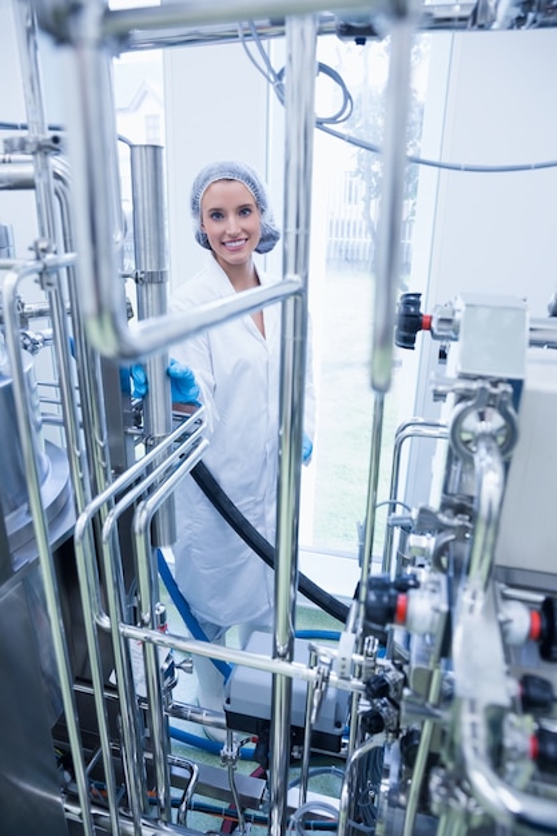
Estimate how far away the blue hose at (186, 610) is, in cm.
149.3
